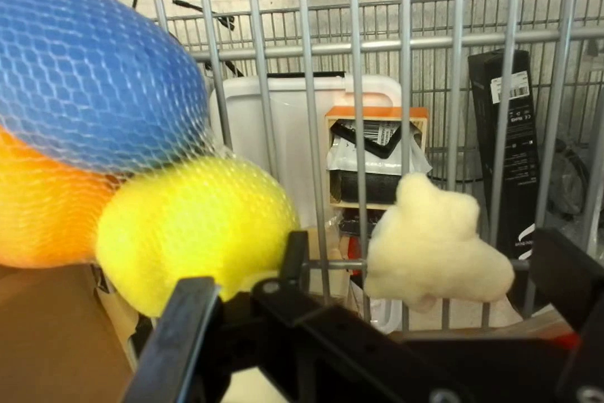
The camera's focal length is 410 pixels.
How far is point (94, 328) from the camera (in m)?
0.229
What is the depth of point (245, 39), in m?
0.836
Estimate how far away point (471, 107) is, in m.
0.763
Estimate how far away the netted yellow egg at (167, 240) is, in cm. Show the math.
Physical size ≈ 7.8 cm
Endpoints: (97, 261), (292, 205)
Size in pixels = √((292 − 97)² + (261 − 205)²) = 203 px
Distance from the camera = focal length × physical size / size in pixels = 410 × 7.8 / 203 = 15.8 cm
